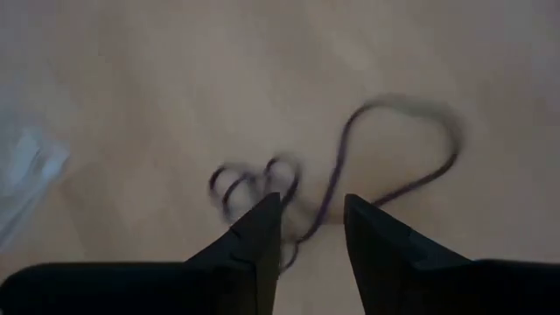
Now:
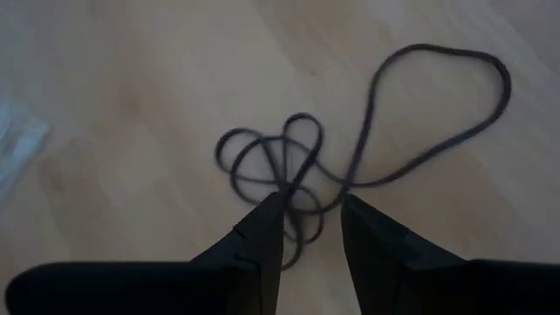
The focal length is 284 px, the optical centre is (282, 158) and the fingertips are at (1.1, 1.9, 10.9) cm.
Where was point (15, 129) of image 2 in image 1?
[43, 153]
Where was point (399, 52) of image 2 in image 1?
[366, 108]
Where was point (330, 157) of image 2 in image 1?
[305, 195]
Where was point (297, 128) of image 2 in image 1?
[277, 168]
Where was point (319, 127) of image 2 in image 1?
[296, 169]
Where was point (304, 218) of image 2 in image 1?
[283, 246]
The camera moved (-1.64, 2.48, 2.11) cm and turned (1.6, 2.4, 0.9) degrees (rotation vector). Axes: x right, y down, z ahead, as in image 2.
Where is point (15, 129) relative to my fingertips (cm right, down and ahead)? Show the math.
Same point in image 1: (43, 153)
Lens distortion: small
With the camera's turn undone = (43, 153) rotated by (-1.6, -2.4, -0.9) degrees = (22, 165)
Shift in y = 165 - 129 = 36 px
Pixels from centre = 165 - 158 = 7 px
Depth = (focal length × move down - pixels from centre × move ahead) / shift = (284 × 2.48 - 7 × 2.11) / 36 = (704.32 - 14.77) / 36 = 689.55 / 36 = 19.2 cm
Right of the camera ≈ -18.3 cm
Down from the camera ≈ -2.0 cm
Offset = (right, down, depth) - fingertips = (-18.3, -2.0, 19.2) - (1.1, 1.9, 10.9) = (-19.4, -3.9, 8.3) cm
Would the fingertips close on that exact spot? no
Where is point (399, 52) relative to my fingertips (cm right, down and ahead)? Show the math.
Same point in image 1: (366, 108)
Lens distortion: small
With the camera's turn undone = (366, 108) rotated by (-1.6, -2.4, -0.9) degrees = (352, 115)
Shift in y = 115 - 52 = 63 px
Pixels from centre = 115 - 158 = -43 px
Depth = (focal length × move down - pixels from centre × move ahead) / shift = (284 × 2.48 - (-43) × 2.11) / 63 = (704.32 - (-90.73)) / 63 = 795.05 / 63 = 12.6 cm
Right of the camera = (x - centre x) × depth / focal length = (399 - 282) × 12.6 / 284 = 5.2 cm
Down from the camera = (y - centre y) × depth / focal length = (52 - 158) × 12.6 / 284 = -4.7 cm
Offset = (right, down, depth) - fingertips = (5.2, -4.7, 12.6) - (1.1, 1.9, 10.9) = (4.1, -6.6, 1.7) cm
Would the fingertips close on that exact spot? no
